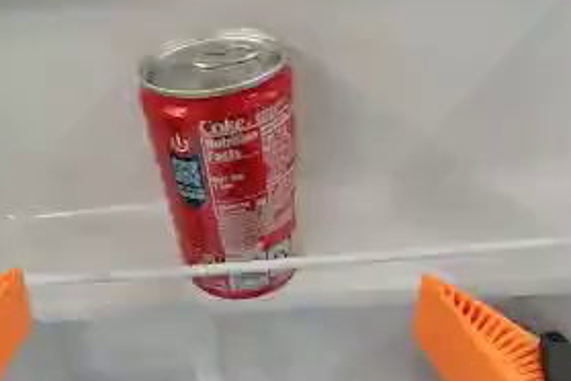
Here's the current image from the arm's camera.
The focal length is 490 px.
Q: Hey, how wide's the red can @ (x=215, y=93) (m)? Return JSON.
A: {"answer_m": 0.050}
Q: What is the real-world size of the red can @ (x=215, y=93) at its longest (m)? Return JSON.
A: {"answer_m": 0.087}
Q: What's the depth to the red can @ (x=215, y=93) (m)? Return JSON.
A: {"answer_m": 0.156}
